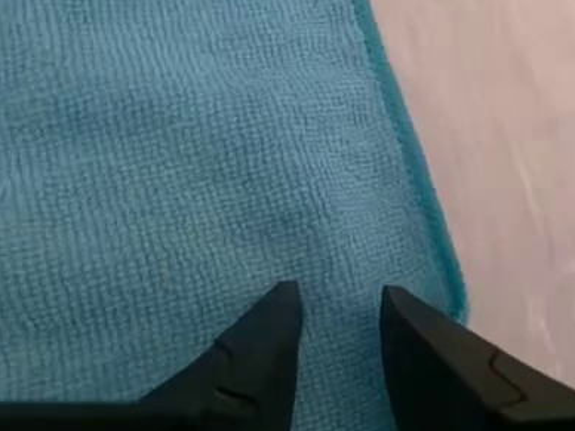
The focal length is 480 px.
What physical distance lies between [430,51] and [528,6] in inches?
1.64

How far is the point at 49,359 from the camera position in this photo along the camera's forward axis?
8.9 cm

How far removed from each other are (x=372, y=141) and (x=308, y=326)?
0.047m

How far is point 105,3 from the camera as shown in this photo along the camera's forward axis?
4.19 inches

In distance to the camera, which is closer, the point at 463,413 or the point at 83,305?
the point at 463,413

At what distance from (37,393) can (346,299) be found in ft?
0.206

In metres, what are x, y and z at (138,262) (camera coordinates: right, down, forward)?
(-0.029, 0.009, 0.095)

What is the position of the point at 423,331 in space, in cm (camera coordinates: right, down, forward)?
(2.3, 1.9, 8.0)

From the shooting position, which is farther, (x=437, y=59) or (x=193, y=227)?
(x=437, y=59)

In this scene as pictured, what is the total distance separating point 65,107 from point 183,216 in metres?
0.033

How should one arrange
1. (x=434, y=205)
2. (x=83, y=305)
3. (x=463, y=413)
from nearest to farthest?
(x=463, y=413), (x=83, y=305), (x=434, y=205)

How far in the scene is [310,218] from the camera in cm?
10.6

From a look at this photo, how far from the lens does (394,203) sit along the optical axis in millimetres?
116

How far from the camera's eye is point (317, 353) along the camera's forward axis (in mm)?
102

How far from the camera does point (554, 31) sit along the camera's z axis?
147 mm

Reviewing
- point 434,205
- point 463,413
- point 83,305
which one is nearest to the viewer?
point 463,413

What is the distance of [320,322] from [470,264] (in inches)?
1.73

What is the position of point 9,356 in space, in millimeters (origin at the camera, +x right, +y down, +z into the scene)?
(-50, 26, 87)

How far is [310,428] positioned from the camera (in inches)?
3.88

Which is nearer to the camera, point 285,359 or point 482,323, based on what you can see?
point 285,359

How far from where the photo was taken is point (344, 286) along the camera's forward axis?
0.106 m

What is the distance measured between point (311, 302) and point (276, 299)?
0.013m

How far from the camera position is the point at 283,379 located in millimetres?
75
